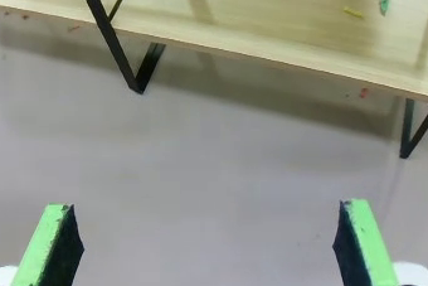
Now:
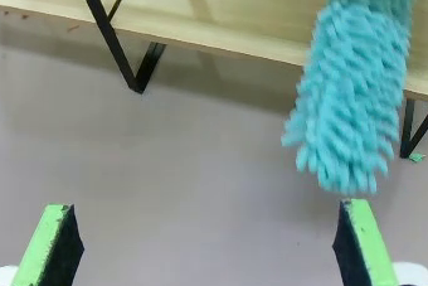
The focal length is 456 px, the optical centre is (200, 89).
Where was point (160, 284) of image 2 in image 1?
[160, 284]
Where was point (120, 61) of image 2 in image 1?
[120, 61]
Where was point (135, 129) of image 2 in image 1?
[135, 129]
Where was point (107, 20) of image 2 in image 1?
[107, 21]
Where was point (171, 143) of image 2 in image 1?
[171, 143]
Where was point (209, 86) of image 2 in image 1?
[209, 86]
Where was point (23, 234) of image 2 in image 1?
[23, 235]
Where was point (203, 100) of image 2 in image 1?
[203, 100]
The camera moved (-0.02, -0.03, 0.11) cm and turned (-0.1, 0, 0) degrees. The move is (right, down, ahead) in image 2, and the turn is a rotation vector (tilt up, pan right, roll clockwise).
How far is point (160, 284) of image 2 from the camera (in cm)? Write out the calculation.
In image 1: (160, 284)
Lens distortion: too large to triangulate
Estimated depth ≈ 54.3 cm
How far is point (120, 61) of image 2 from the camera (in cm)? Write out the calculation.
In image 1: (120, 61)
Lens distortion: small
Without the rotation = (120, 61) rotated by (0.1, 0, 0) degrees = (120, 60)
Shift in y = 60 − 61 = -1 px, too small to triangulate
Estimated depth ≈ 61.3 cm
